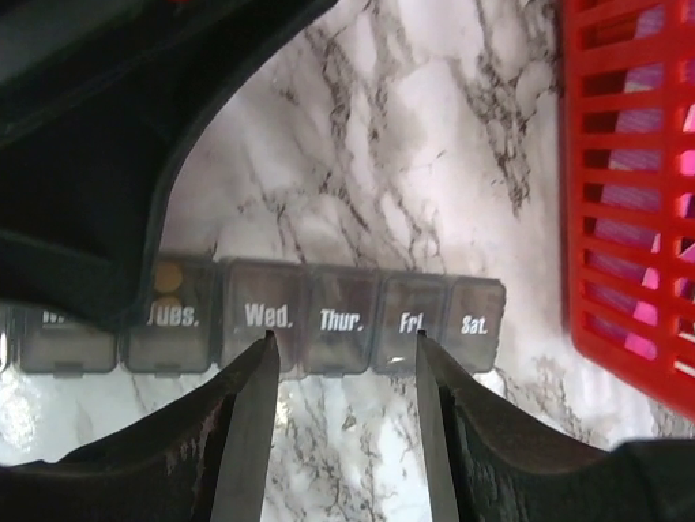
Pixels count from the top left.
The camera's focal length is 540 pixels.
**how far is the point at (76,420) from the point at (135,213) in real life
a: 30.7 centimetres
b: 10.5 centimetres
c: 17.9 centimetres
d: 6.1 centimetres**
b

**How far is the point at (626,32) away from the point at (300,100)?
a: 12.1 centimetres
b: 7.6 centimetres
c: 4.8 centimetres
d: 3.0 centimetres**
a

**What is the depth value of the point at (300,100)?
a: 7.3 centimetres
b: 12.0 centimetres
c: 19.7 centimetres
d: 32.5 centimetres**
c

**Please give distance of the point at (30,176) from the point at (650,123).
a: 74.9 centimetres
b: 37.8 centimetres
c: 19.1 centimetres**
c

